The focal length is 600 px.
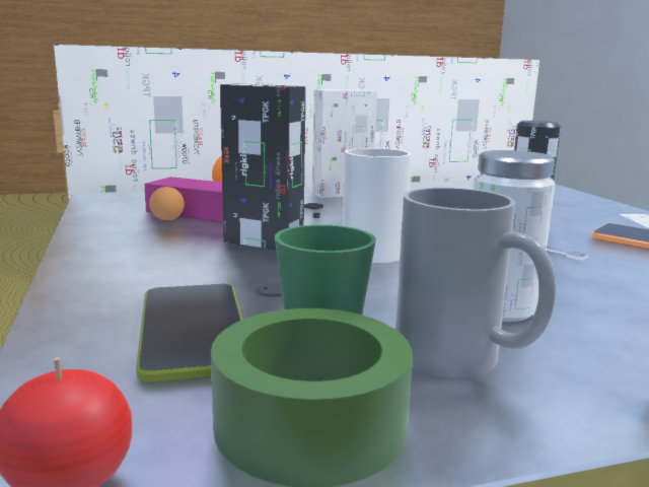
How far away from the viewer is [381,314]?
498 mm

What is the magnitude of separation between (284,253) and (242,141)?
0.921 feet

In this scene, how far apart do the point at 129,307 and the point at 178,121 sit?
0.550 m

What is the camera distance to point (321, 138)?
2.968ft

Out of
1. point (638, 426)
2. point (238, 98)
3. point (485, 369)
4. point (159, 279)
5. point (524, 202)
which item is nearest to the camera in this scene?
point (638, 426)

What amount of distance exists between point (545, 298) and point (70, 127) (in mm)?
806

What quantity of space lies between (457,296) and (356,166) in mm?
258

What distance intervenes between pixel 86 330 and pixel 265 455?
22.5cm

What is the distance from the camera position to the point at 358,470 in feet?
0.966

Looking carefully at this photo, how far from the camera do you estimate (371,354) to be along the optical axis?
34.8cm

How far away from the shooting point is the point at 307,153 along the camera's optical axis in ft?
3.473

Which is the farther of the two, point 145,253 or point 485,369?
point 145,253

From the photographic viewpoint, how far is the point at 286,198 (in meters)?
0.641

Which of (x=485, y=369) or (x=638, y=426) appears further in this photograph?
(x=485, y=369)

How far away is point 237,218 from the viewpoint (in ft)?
2.202

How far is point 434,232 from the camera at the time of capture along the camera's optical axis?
376 millimetres

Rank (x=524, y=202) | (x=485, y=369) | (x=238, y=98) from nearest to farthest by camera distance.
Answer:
(x=485, y=369) < (x=524, y=202) < (x=238, y=98)

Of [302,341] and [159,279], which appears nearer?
[302,341]

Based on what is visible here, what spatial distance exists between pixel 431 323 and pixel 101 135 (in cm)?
73.6

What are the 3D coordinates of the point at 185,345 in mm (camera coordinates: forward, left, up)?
(415, 96, -70)

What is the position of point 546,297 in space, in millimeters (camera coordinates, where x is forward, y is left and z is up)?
(364, -133, -33)

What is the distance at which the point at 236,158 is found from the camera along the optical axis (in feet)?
2.141

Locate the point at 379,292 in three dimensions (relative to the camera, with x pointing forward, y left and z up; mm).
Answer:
(545, -50, -44)
